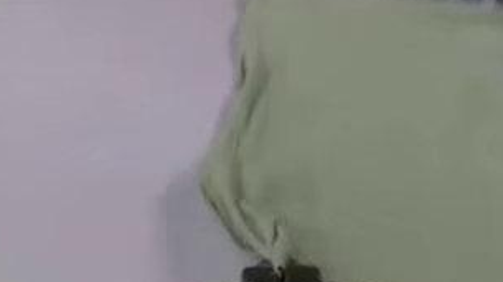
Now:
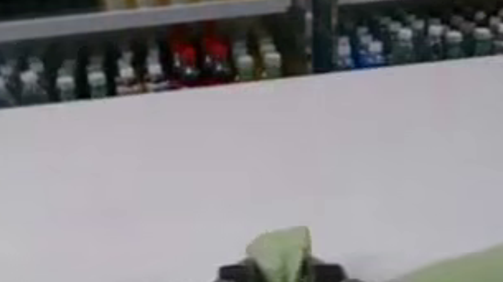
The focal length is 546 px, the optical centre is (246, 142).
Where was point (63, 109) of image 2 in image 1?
out of view
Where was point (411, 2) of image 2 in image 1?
out of view
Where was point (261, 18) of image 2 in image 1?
out of view
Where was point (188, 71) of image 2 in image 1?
out of view
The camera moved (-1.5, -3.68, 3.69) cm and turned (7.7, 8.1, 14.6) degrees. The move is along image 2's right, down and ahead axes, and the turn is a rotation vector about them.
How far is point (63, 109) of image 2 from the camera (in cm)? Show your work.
Match in image 1: out of view, so can't triangulate
Depth by eye ≈ 57.1 cm
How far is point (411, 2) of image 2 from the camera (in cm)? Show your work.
Match in image 1: out of view, so can't triangulate
Depth by eye ≈ 155.9 cm
